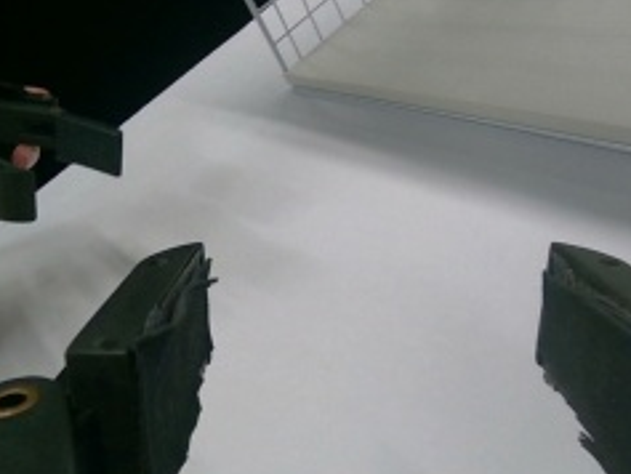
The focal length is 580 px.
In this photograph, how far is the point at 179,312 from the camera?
0.264ft

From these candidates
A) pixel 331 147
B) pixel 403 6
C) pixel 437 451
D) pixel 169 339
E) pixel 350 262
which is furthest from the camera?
pixel 403 6

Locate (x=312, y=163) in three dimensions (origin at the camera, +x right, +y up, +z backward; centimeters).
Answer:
(-0.1, 4.6, -36.3)

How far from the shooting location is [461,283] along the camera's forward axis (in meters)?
0.248

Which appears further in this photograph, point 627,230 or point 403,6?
point 403,6

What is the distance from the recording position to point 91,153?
295mm

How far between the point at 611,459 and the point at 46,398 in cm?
7.3

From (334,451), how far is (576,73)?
0.217 metres

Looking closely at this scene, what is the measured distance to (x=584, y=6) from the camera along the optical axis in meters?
0.327

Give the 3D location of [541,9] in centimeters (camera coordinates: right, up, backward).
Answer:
(13.5, 13.6, -34.5)

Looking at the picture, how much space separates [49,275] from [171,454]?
37.1cm

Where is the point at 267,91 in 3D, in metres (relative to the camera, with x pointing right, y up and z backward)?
(-0.037, 0.115, -0.462)

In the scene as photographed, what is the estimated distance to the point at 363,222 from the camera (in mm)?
304

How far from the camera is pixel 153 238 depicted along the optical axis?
1.258ft

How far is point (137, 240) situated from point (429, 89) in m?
0.213

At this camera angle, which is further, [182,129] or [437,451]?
[182,129]

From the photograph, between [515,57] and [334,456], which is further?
[515,57]

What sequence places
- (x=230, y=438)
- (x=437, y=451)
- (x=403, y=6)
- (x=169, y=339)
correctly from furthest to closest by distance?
(x=403, y=6), (x=230, y=438), (x=437, y=451), (x=169, y=339)

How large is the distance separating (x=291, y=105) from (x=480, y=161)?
178mm

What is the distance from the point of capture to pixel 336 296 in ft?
0.906

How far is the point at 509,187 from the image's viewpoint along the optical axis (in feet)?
0.898

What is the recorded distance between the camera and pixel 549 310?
0.303 ft

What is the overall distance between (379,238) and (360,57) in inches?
6.81
